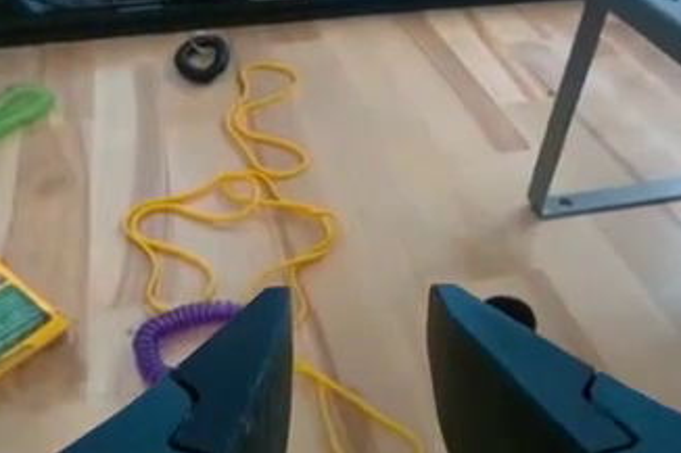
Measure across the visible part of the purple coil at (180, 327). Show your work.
True span ≈ 4.3 cm
Endpoints: (136, 365), (211, 301)
Span in pixels = √((211 - 136)² + (365 - 301)²) = 99 px
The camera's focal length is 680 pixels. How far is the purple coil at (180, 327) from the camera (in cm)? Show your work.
Distance = focal length × true span / span in pixels = 680 × 4.3 / 99 = 29.5 cm
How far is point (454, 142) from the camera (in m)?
0.423
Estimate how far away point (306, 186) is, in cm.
38.8
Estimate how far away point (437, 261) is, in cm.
34.3
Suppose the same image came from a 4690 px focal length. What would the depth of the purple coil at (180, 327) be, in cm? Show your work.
Distance = focal length × true span / span in pixels = 4690 × 4.3 / 99 = 203.7 cm
